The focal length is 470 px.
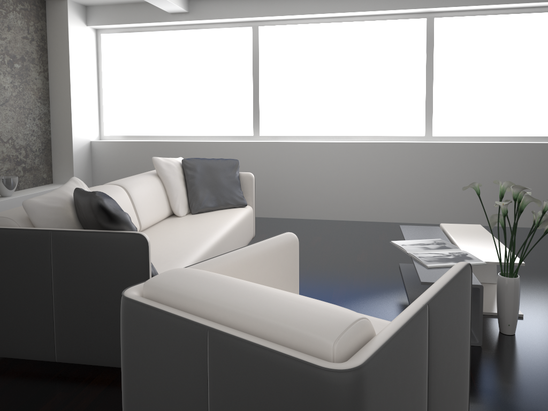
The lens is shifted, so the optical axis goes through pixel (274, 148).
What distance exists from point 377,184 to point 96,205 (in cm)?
363

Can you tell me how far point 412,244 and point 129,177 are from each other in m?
2.07

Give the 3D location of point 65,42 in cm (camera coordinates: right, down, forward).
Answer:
(-238, -122, 539)

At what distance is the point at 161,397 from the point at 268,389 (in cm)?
38

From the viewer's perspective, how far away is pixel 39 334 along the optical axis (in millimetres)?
2135

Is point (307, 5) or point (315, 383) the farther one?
point (307, 5)

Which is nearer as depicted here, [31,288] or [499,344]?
[31,288]

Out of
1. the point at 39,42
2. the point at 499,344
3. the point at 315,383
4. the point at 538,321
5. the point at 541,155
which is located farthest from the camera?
the point at 39,42

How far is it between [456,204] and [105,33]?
15.1 feet

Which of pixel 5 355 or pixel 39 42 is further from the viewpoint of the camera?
pixel 39 42

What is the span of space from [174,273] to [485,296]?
2349mm

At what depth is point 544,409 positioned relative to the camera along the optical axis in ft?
6.07

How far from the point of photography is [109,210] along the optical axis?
2.03 m

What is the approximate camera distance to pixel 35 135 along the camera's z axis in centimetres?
526

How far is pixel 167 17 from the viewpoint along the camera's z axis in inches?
216

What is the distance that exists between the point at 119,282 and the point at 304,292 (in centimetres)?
141

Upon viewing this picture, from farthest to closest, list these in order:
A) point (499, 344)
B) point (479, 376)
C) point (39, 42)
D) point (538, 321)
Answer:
1. point (39, 42)
2. point (538, 321)
3. point (499, 344)
4. point (479, 376)

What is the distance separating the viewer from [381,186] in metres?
5.11

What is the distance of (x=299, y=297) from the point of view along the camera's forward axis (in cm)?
118

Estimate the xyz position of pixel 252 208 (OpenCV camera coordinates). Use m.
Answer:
(-0.19, 0.53, 4.19)

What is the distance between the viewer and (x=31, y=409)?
1.87 metres

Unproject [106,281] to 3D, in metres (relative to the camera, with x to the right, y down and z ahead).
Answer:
(-0.73, 0.58, 2.06)

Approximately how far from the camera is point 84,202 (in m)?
2.23
